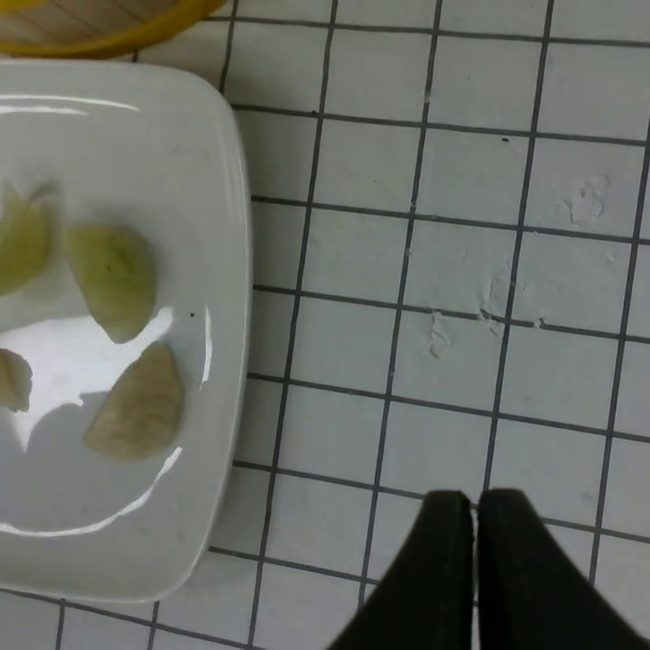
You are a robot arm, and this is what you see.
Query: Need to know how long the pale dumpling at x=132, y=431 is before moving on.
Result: 49 mm end to end.
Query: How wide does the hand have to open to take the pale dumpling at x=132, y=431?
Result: About 32 mm across.
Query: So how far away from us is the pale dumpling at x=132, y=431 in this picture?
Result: It's 350 mm away.
